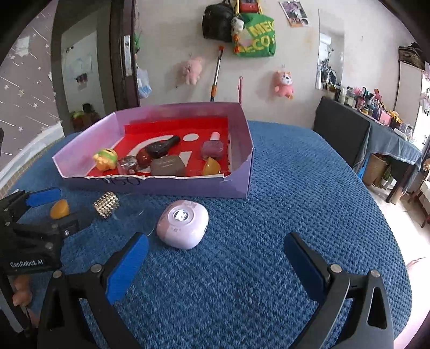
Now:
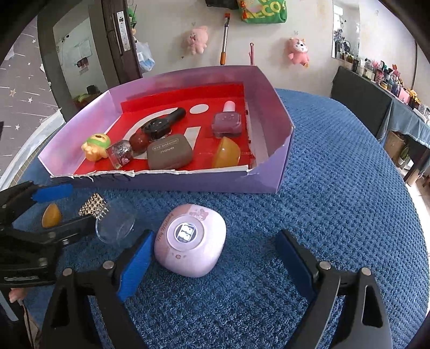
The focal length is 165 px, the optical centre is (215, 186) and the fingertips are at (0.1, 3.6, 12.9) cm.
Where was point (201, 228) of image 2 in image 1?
[192, 213]
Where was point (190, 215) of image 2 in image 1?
[184, 205]
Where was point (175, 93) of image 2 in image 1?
[172, 123]
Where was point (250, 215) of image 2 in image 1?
[226, 211]
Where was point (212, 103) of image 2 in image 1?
[202, 133]
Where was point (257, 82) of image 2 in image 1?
[237, 116]
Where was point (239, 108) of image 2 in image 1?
[222, 138]
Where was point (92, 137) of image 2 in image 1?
[103, 150]
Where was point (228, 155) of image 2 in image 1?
[211, 170]
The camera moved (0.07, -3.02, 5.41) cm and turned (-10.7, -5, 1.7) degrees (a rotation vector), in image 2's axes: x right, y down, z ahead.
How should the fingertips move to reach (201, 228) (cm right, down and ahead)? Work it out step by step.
Same point in image 1: (192, 213)
Lens distortion: small
Corrected for the turn = (192, 213) rotated by (10.7, 5, -1.7) degrees = (207, 182)
Parallax in y = 182 − 228 = -46 px
Pixels from centre = 182 − 186 = -4 px
Depth = (focal length × move down − pixels from centre × move ahead) / parallax = (165 × (-3.02) − (-4) × 5.41) / (-46) = (-498.3 − (-21.64)) / (-46) = -476.66 / (-46) = 10.4 cm
Right of the camera = (x − centre x) × depth / focal length = (201 − 215) × 10.4 / 165 = -0.9 cm
Down from the camera = (y − centre y) × depth / focal length = (228 − 186) × 10.4 / 165 = 2.6 cm
Offset = (right, down, depth) − fingertips = (-0.9, 2.6, 10.4) − (0.1, 3.6, 12.9) = (-1.0, -1.0, -2.5) cm
Between the fingers? maybe
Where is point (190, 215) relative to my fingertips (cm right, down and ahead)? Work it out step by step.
Same point in image 1: (184, 205)
Lens distortion: small
Corrected for the turn = (184, 205) rotated by (10.7, 5, -1.7) degrees = (199, 175)
Parallax in y = 175 − 215 = -40 px
Pixels from centre = 175 − 186 = -11 px
Depth = (focal length × move down − pixels from centre × move ahead) / parallax = (165 × (-3.02) − (-11) × 5.41) / (-40) = (-498.3 − (-59.51)) / (-40) = -438.79 / (-40) = 11.0 cm
Right of the camera = (x − centre x) × depth / focal length = (190 − 215) × 11.0 / 165 = -1.7 cm
Down from the camera = (y − centre y) × depth / focal length = (215 − 186) × 11.0 / 165 = 1.9 cm
Offset = (right, down, depth) − fingertips = (-1.7, 1.9, 11.0) − (0.1, 3.6, 12.9) = (-1.8, -1.7, -1.9) cm
Between the fingers? no
